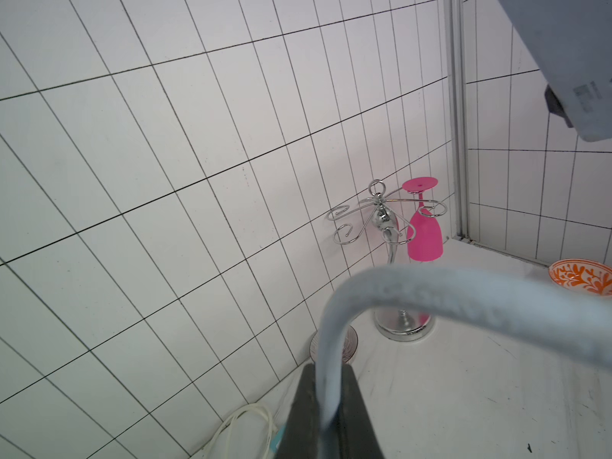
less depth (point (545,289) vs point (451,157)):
point (545,289)
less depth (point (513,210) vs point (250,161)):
point (250,161)
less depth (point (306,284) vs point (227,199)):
point (227,199)
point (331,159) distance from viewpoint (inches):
22
